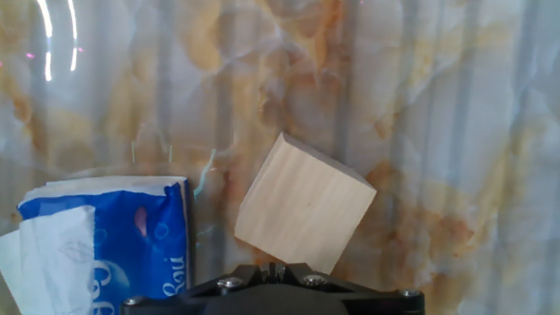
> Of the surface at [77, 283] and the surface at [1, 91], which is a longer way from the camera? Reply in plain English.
Of the two, the surface at [77, 283] and the surface at [1, 91], the farther is the surface at [1, 91].
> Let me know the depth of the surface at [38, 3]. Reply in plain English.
The range from the camera to the surface at [38, 3] is 27.0 centimeters.
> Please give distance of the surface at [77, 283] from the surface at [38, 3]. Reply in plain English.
Between the surface at [77, 283] and the surface at [38, 3], the distance is 17.4 centimeters.
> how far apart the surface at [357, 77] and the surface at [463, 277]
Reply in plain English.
From the surface at [357, 77] to the surface at [463, 277] it is 16.2 centimeters.
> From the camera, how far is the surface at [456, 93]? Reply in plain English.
The surface at [456, 93] is at a depth of 29.1 centimeters.
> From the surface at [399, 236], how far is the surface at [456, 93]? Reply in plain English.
The surface at [399, 236] and the surface at [456, 93] sit about 10.6 centimeters from each other.
